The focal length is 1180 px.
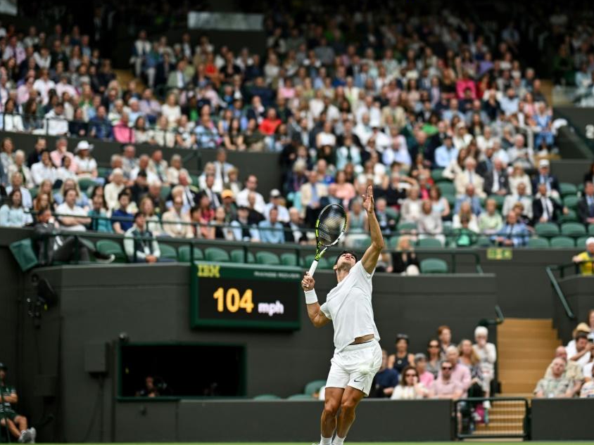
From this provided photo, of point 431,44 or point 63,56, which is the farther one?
point 431,44

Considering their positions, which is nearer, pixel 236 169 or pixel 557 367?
pixel 557 367

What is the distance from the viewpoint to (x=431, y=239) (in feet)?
78.4

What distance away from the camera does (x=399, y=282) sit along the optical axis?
2224 cm

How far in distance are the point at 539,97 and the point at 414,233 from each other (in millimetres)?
9371

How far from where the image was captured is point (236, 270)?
67.9 feet

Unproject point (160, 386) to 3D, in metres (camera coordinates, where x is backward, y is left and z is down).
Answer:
(-20.66, 2.37, 2.86)

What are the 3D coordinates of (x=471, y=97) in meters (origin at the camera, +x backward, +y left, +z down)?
(-29.86, -4.41, -3.17)

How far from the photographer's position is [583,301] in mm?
22302

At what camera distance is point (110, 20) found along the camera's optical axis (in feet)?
104

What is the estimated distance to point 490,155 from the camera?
26849 millimetres

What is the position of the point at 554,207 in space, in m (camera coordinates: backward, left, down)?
(-25.73, -5.63, -0.32)

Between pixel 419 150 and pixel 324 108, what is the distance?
2515 millimetres

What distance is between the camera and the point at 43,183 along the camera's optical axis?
21.1 metres

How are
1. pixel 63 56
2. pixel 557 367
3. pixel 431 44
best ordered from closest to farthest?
1. pixel 557 367
2. pixel 63 56
3. pixel 431 44

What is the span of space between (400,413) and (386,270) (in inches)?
163

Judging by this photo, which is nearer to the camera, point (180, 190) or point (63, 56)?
point (180, 190)

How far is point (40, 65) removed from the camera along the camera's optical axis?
1045 inches

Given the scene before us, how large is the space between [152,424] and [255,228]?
4288mm

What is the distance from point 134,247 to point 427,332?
5727 mm

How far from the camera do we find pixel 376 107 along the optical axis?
2844 cm

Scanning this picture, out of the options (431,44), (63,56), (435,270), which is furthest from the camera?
(431,44)

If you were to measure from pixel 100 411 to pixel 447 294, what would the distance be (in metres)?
6.82
